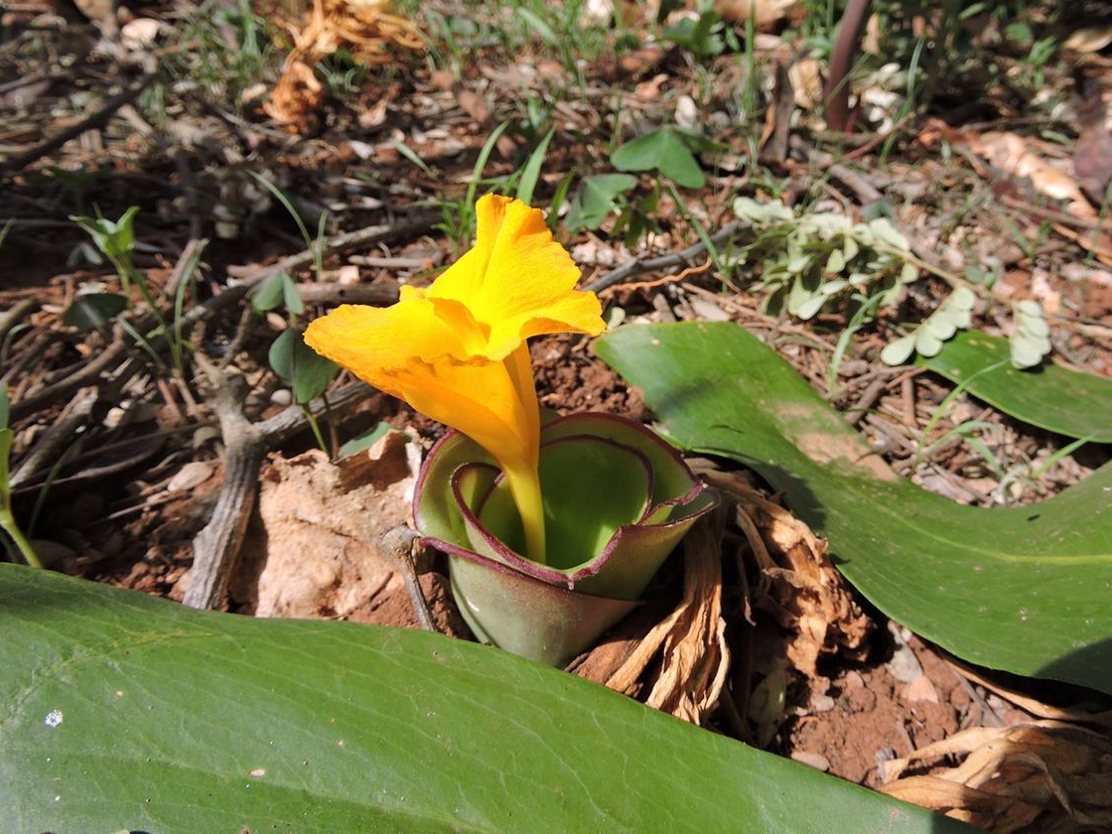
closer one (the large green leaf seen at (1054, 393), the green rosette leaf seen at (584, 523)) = The green rosette leaf
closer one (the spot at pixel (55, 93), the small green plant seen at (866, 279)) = The small green plant seen at (866, 279)
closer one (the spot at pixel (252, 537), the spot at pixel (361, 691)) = The spot at pixel (361, 691)
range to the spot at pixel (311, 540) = 0.232 metres
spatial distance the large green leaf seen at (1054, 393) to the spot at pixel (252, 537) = 0.220 metres
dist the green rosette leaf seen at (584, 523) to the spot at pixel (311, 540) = 0.064 metres
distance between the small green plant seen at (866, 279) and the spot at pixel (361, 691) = 0.207 metres
